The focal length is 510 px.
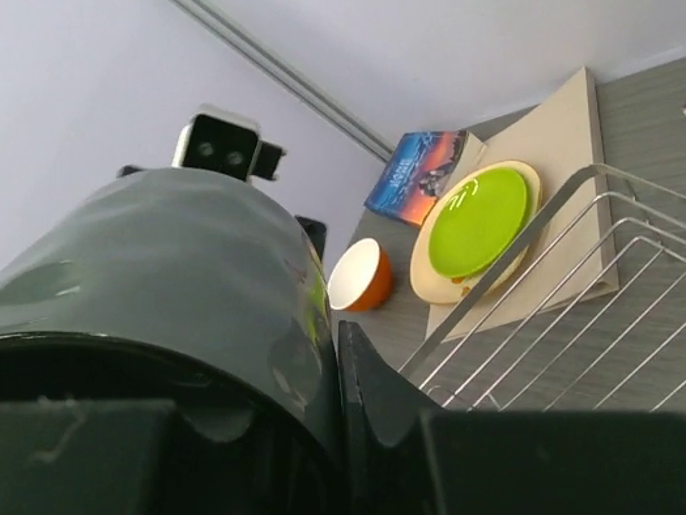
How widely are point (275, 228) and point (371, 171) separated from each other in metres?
0.879

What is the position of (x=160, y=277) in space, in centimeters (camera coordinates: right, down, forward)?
(-3.2, 0.3, 8.7)

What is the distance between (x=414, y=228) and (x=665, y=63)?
1.194ft

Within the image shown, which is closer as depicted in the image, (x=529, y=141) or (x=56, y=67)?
(x=529, y=141)

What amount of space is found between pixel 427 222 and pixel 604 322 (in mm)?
295

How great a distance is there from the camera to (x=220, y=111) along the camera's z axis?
301mm

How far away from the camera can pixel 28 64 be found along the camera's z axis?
2.333 feet

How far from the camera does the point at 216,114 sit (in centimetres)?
29.8

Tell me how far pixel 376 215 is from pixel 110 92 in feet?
1.538

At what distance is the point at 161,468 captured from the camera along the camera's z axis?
36 mm

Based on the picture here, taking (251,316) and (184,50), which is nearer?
(251,316)

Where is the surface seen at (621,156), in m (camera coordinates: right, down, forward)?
(0.287, -0.104, 0.534)

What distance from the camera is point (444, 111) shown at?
81.8cm

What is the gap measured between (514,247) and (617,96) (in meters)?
0.279

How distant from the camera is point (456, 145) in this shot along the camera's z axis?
733 millimetres

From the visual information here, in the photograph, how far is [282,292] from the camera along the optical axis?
0.104 meters

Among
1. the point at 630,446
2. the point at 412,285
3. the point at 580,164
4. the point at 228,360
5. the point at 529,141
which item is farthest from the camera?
the point at 412,285

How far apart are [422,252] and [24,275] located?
61.9cm

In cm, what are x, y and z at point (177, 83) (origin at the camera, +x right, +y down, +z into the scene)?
(-26.6, -28.0, 81.5)

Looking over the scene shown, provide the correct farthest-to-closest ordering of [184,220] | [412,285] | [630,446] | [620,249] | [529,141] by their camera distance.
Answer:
[412,285] > [529,141] > [620,249] > [184,220] > [630,446]

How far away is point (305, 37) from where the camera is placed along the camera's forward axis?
802mm

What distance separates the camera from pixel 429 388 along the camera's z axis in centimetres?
58.2

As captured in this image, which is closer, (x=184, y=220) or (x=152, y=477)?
(x=152, y=477)
